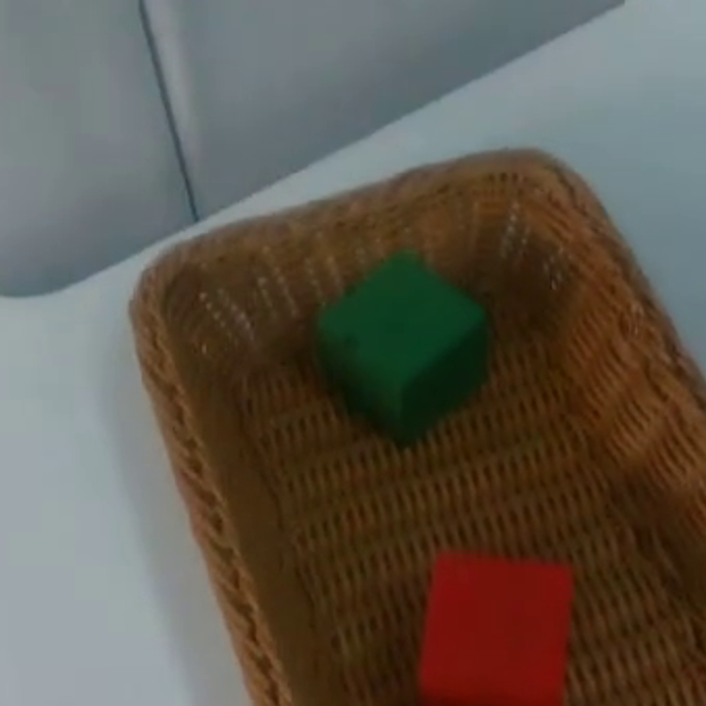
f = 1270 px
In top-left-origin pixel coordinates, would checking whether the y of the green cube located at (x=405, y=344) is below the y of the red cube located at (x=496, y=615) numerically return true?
yes
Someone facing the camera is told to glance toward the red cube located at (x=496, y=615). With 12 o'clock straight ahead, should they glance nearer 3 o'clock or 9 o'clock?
9 o'clock
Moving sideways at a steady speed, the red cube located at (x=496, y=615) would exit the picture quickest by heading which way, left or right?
right
